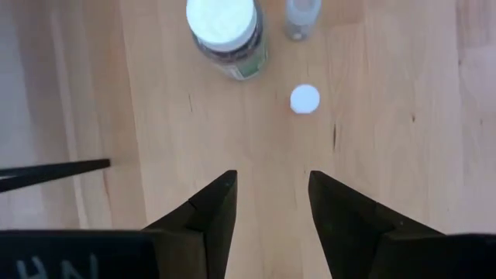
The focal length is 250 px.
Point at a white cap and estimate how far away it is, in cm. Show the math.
Pixel: (221, 18)
Edge pixels: (190, 25), (256, 25)
Size in pixels = 256 - 190 = 66 px
Real size ~ 4.8 cm
Distance from the camera = focal length * real size / size in pixels = 250 * 4.8 / 66 = 18.2 cm
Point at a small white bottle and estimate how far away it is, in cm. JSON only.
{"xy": [298, 27], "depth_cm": 24.6}
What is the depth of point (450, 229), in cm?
28.0
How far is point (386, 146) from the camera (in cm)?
28.4
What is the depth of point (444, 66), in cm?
27.5
